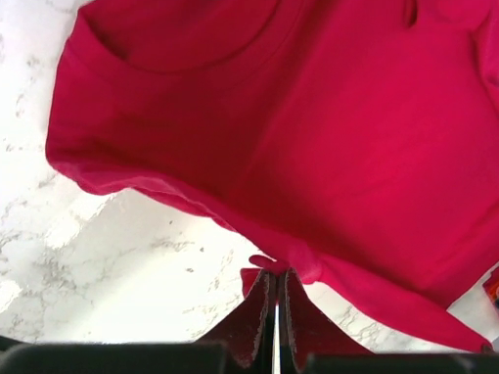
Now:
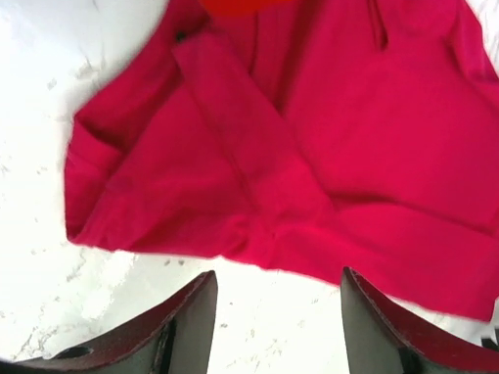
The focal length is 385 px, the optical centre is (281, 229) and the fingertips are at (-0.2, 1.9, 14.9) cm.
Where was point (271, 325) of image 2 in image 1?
[236, 281]
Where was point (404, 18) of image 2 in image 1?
out of view
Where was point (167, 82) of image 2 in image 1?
[183, 3]
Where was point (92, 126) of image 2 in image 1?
[95, 26]
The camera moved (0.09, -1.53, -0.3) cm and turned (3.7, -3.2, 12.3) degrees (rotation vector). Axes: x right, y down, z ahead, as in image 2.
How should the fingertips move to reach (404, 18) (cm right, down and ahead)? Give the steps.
In image 1: out of view, so can't triangulate
Depth by eye ~ 31.0 cm
Right of the camera ~ 10.1 cm
Down from the camera ~ -17.3 cm
Offset = (right, down, depth) - fingertips = (10.1, -17.3, 31.0) - (-0.2, 1.9, 14.9) = (10.3, -19.2, 16.1) cm
Would the fingertips close on that exact spot? no
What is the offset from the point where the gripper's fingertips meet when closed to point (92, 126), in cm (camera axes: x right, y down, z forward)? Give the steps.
In image 1: (95, 26)
Lens distortion: small
With the camera's turn undone = (95, 26) rotated by (-3.7, 3.2, -12.3) degrees = (91, 101)
Disparity in y = 101 - 126 = -25 px
Pixels from centre = 101 - 229 = -128 px
Depth = (focal length * move down - pixels from centre * move ahead) / disparity = (385 * (-1.53) - (-128) * (-0.3)) / (-25) = (-589.05 - 38.4) / (-25) = -627.45 / (-25) = 25.1 cm
Right of the camera ~ -12.5 cm
Down from the camera ~ -6.8 cm
Offset = (right, down, depth) - fingertips = (-12.5, -6.8, 25.1) - (-0.2, 1.9, 14.9) = (-12.3, -8.7, 10.2) cm
Would the fingertips close on that exact spot? no
